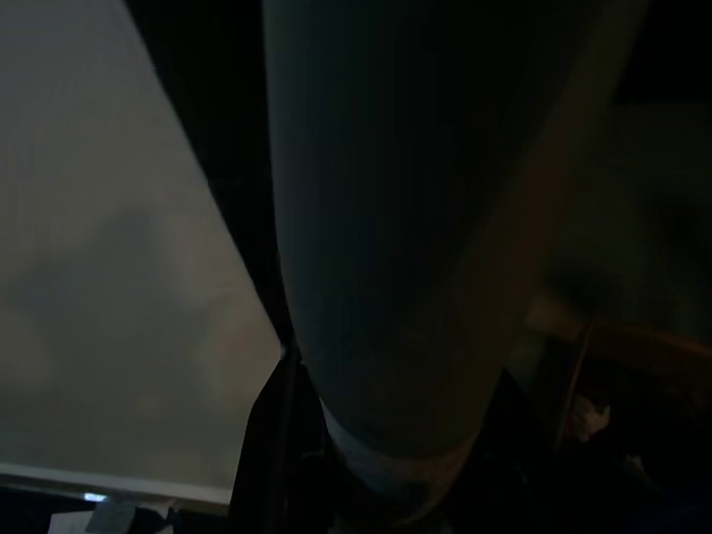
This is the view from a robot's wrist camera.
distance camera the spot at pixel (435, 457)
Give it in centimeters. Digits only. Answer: 6.6
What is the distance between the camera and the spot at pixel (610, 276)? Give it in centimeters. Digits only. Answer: 82.6
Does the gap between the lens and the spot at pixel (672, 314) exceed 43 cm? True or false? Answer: true
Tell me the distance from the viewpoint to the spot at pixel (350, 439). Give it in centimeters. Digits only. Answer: 6.7
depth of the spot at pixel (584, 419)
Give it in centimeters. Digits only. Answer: 68.3
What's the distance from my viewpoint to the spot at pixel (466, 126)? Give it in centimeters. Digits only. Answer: 4.1
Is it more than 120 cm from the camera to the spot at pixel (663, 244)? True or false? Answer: false
